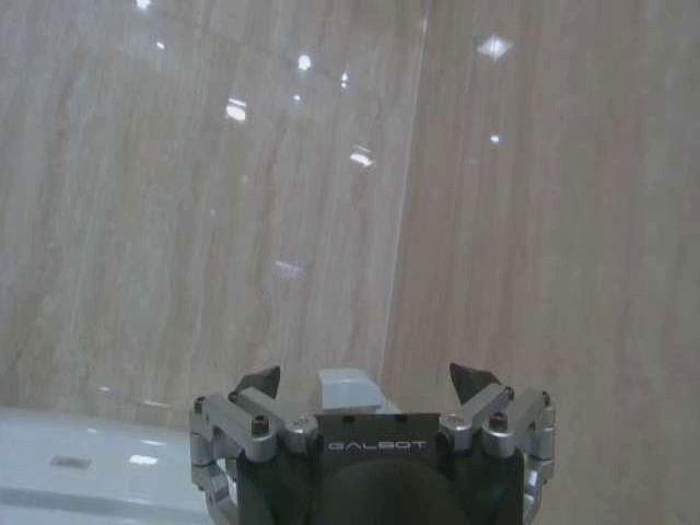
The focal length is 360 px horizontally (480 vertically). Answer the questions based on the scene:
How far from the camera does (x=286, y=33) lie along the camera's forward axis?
0.774 metres

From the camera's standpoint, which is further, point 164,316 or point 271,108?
point 271,108

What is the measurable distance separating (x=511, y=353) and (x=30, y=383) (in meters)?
0.763

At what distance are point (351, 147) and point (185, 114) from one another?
1.118 ft

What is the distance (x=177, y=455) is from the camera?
484 millimetres

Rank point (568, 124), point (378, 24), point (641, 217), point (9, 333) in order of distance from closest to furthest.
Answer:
1. point (641, 217)
2. point (568, 124)
3. point (9, 333)
4. point (378, 24)

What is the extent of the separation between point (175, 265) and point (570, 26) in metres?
0.669

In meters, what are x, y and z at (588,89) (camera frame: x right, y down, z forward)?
(0.221, -0.125, 0.324)

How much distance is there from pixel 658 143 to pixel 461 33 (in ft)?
1.499

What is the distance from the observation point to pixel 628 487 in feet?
0.765

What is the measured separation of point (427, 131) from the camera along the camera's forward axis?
2.366 feet

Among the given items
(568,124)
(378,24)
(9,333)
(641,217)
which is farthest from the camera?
(378,24)

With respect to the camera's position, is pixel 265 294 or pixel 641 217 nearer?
pixel 641 217

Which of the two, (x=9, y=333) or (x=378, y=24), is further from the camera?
(x=378, y=24)

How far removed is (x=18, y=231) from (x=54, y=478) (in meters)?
0.414

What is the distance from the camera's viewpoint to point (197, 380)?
665mm

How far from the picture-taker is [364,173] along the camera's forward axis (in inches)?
30.62

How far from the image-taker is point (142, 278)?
0.657 m

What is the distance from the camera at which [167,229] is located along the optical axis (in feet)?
2.209

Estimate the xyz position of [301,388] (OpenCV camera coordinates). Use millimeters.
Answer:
(-100, 179, 703)

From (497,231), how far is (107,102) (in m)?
0.716

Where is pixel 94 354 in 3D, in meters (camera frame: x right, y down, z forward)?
(-0.463, 0.116, 0.630)

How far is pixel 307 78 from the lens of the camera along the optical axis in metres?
0.772
